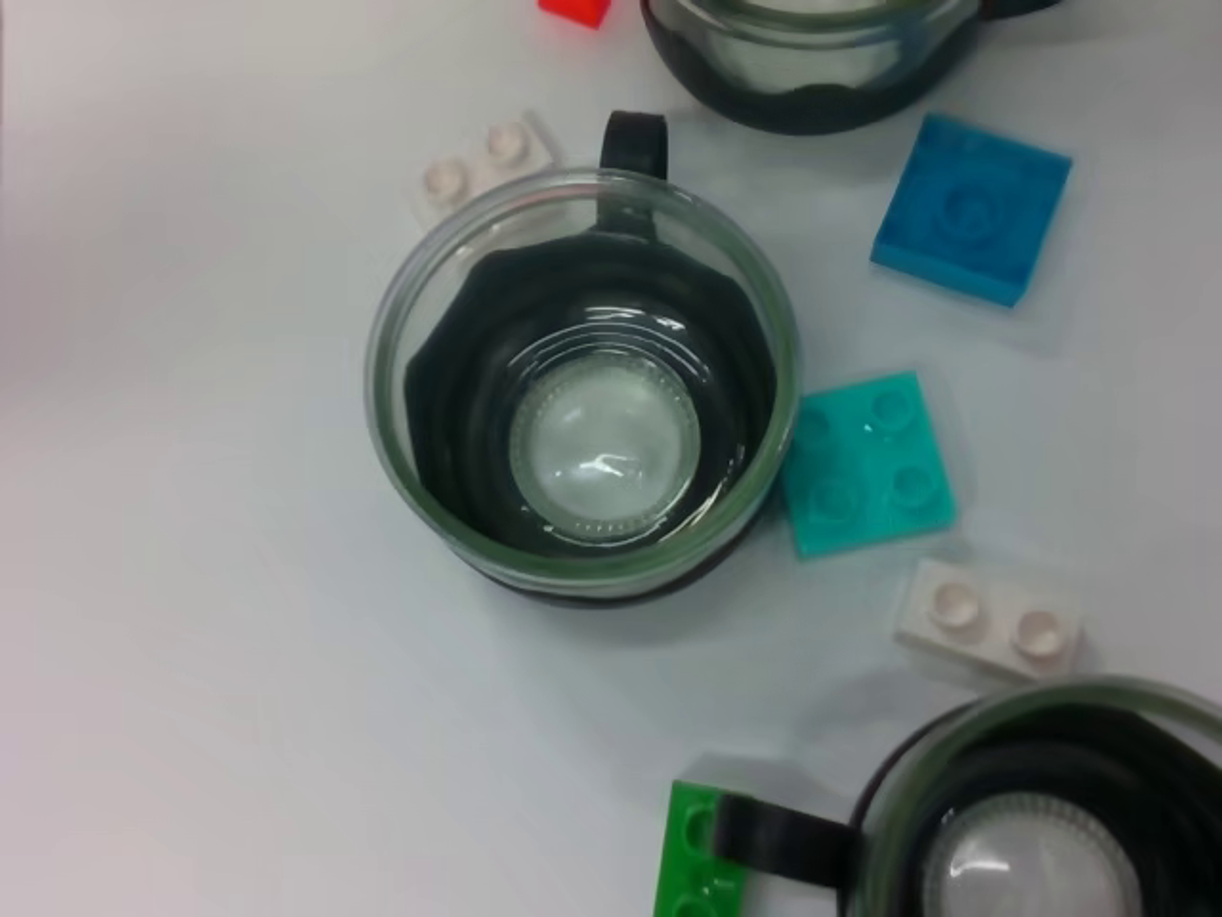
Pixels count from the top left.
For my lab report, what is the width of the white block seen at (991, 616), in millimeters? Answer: Approximately 16mm
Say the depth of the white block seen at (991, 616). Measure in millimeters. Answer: Approximately 225mm
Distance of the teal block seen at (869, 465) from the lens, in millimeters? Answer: Approximately 235mm
